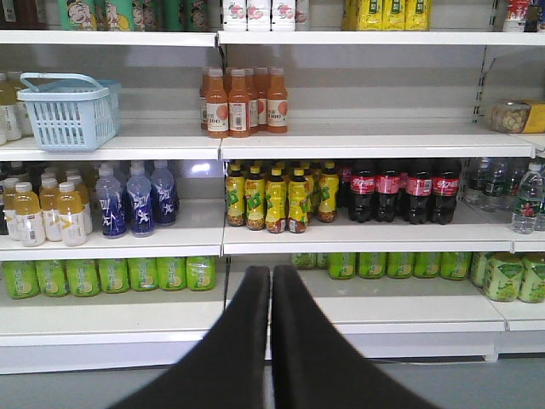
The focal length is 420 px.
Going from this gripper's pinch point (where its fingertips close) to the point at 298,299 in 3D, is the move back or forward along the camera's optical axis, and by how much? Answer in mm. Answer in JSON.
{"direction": "back", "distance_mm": 24}

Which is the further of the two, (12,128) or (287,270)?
(12,128)

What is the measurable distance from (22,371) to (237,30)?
3.994ft

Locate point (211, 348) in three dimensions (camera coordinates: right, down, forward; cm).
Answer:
(-1.1, 2.8, 7.6)

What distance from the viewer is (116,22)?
1065mm

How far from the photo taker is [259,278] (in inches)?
4.22

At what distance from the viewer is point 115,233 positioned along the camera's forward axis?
1291 mm

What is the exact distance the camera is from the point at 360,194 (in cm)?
137.0

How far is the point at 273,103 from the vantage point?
131.2 cm

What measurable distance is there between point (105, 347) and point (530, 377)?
1327mm

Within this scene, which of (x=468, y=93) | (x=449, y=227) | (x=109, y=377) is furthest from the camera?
(x=468, y=93)

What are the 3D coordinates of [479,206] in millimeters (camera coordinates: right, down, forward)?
(759, 55, 1542)

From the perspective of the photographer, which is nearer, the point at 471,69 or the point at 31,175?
the point at 31,175

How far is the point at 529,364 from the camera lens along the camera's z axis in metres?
1.385

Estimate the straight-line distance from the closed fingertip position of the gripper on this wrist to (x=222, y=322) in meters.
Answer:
0.035

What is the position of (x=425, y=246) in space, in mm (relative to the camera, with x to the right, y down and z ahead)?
(471, 168, 1291)

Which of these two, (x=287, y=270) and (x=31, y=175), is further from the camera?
(x=31, y=175)

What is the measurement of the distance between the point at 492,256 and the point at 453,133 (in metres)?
0.433

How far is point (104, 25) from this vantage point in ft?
3.652

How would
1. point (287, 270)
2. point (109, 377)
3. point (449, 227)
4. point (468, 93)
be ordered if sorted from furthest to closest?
1. point (468, 93)
2. point (449, 227)
3. point (109, 377)
4. point (287, 270)

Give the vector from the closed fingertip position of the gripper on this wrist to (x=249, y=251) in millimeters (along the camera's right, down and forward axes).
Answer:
(-63, 151, 1143)

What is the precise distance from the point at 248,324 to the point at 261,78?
130.4cm

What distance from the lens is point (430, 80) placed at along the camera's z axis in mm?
1461

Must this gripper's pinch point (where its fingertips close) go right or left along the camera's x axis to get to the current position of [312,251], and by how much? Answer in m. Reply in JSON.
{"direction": "right", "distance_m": 0.125}

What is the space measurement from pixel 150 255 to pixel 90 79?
1.692 feet

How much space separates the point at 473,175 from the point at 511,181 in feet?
0.395

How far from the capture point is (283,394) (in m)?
0.082
